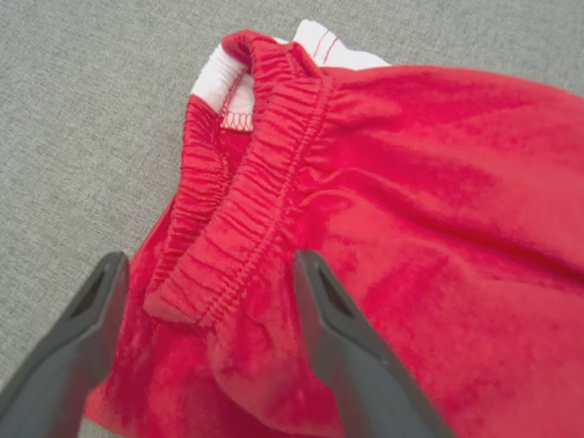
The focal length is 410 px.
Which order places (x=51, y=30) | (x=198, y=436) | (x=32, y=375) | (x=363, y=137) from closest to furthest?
(x=32, y=375) → (x=198, y=436) → (x=363, y=137) → (x=51, y=30)

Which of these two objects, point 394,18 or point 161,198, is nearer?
point 161,198

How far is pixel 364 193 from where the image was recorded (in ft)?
0.460

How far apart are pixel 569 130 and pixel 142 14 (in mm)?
179

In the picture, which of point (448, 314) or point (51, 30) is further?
point (51, 30)

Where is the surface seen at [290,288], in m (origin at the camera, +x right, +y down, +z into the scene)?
(-0.001, 0.021, 0.125)

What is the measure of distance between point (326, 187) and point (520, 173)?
55 millimetres

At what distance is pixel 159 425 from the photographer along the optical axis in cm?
12.3

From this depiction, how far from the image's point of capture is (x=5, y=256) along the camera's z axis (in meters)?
0.147

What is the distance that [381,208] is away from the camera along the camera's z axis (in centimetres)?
13.9

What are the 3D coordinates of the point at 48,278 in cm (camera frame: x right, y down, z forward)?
(-9.5, 2.4, 14.6)

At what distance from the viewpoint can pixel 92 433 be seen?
0.434 ft

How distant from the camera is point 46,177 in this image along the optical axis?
0.160 m

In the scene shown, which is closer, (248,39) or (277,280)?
(277,280)

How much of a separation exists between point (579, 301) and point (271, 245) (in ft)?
0.276

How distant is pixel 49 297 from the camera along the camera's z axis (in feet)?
0.473

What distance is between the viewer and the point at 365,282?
0.427 ft

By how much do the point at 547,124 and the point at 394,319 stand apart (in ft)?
0.250

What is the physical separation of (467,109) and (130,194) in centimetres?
12.3

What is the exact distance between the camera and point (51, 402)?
0.059 metres

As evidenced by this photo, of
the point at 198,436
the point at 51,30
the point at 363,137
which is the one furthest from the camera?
the point at 51,30

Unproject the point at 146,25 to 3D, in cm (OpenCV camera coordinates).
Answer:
(-7.0, -9.5, 19.3)

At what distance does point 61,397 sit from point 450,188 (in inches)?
4.73
